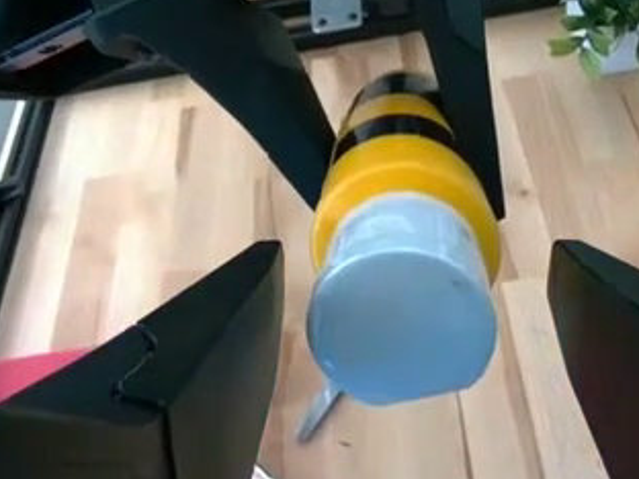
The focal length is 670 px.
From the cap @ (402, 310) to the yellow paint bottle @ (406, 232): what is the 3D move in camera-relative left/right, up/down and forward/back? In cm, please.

right: 0.1; up: 1.1; forward: 0.3

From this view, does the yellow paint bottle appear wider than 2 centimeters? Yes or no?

Yes.

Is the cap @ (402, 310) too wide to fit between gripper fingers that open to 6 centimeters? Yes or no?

No.

